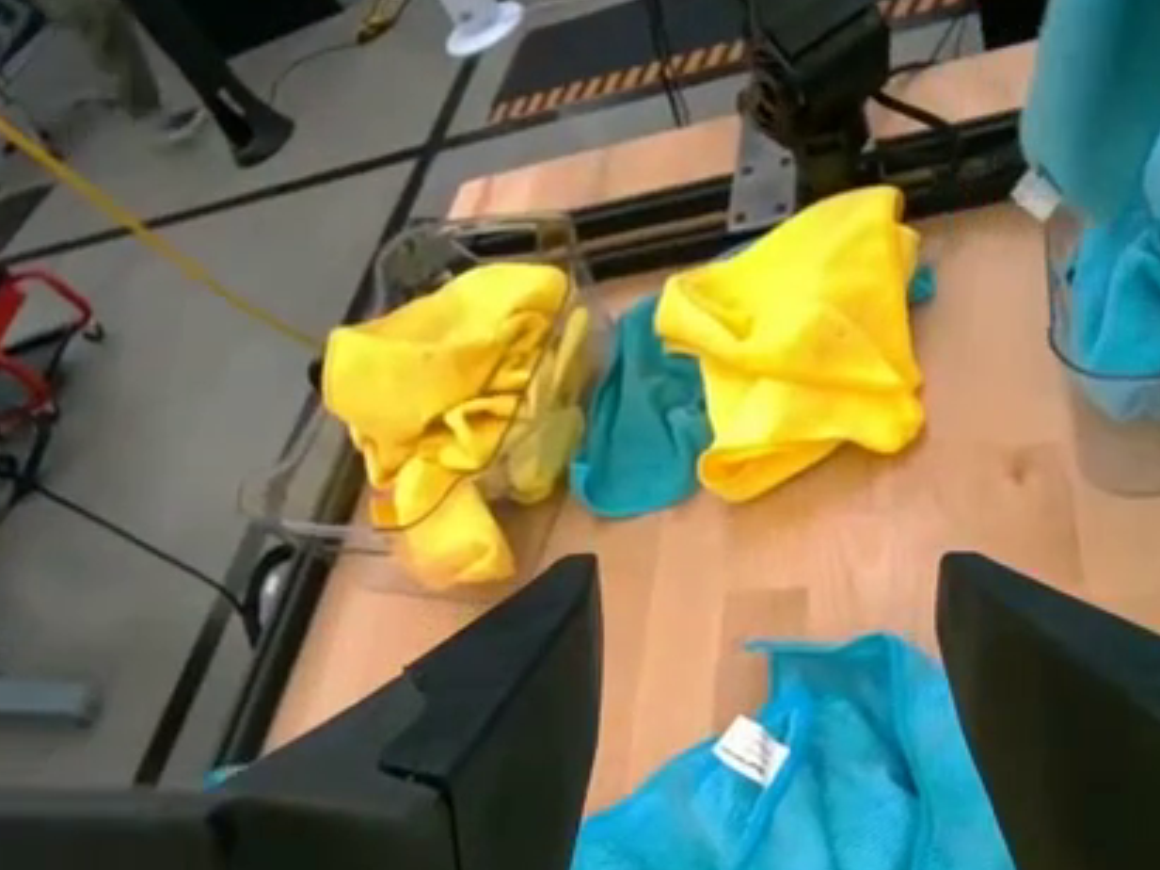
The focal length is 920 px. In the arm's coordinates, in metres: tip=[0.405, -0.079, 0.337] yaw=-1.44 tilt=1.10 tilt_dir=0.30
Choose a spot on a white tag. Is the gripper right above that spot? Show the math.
White tag: pixel (752, 749)
Where the gripper would land: below the picture
Gap right in the picture ≈ -0.071 m
Gap up in the picture ≈ 0.104 m
Picture right, in the arm's axes = (cos(yaw), sin(yaw)) = (cos(-1.44), sin(-1.44)) = (0.130, -0.991)
Picture up, in the arm's axes = (-sin(yaw), cos(yaw)) = (0.991, 0.130)
Move = gap right * picture right + gap up * picture up = -0.071 * (0.130, -0.991) + 0.104 * (0.991, 0.130) = (0.094, 0.084) m
Target = tip + move = (0.405, -0.079) + (0.094, 0.084) = (0.499, 0.005) m
Distance to move = sqrt(0.094^2 + 0.084^2) = 0.126 m
Lined up (within 0.02 m)? 0.126 >= 0.02, so no
